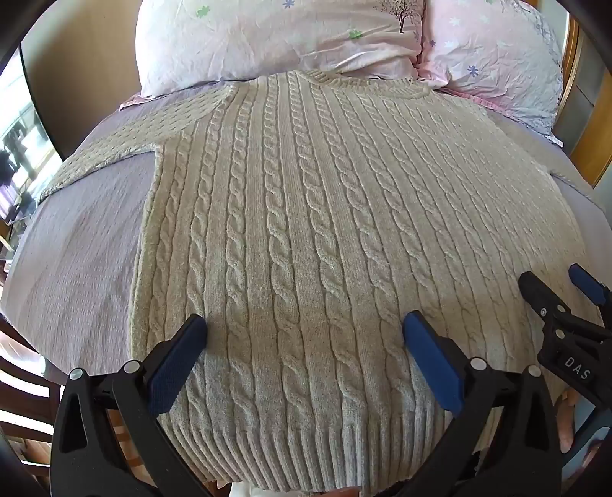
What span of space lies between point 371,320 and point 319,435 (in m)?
0.061

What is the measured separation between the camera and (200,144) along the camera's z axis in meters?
0.190

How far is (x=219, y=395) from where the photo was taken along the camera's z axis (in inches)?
3.50

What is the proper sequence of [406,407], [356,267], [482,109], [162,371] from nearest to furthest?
[162,371]
[406,407]
[356,267]
[482,109]

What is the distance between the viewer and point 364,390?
3.58 inches

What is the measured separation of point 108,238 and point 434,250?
0.794 ft

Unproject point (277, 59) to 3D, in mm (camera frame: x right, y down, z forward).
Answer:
(-43, -288, 271)

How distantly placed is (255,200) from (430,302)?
124mm

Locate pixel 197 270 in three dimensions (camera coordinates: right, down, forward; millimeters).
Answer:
(-61, 12, 124)

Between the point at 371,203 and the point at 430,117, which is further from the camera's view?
the point at 430,117

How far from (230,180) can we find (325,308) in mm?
114

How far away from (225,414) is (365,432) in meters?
0.064

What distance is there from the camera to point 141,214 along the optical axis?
0.155 metres

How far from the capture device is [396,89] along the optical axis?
0.275 m

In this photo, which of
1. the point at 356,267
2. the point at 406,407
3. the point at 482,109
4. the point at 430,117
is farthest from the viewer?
the point at 482,109

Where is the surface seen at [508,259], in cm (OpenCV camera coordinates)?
(14.8, 0.7, 12.4)

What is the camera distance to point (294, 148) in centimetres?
18.2

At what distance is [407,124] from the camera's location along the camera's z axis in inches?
8.39

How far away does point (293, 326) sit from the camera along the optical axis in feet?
0.356

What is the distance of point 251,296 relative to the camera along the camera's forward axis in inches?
4.55

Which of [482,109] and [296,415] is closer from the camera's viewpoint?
[296,415]

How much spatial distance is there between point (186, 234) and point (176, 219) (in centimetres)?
1.7
